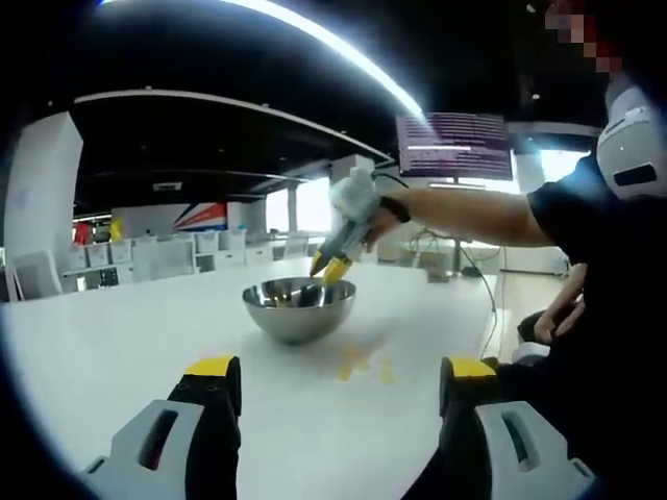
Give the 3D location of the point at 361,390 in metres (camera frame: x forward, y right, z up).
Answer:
(0.231, 0.025, -0.164)

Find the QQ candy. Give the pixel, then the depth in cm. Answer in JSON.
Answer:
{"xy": [360, 365], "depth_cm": 28.6}

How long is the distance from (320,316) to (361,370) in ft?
0.314

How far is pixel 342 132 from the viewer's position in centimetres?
360.2

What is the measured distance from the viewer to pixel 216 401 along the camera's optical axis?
0.194 ft

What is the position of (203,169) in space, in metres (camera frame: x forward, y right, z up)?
(4.259, -3.257, 2.038)

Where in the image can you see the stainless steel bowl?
[298,308]

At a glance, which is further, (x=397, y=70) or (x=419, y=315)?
(x=397, y=70)

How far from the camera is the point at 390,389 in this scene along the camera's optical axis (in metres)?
0.228

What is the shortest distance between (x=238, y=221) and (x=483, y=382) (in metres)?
6.661

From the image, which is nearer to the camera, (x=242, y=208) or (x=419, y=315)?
(x=419, y=315)

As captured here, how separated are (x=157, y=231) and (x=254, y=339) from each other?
7.517 metres

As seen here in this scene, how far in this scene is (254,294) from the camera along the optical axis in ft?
1.269

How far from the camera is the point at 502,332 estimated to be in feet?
4.876

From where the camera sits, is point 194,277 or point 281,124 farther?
point 281,124

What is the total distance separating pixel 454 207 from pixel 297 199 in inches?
217.44

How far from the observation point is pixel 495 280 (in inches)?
25.64

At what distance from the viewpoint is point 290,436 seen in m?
0.154

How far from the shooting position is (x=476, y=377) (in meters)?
0.071
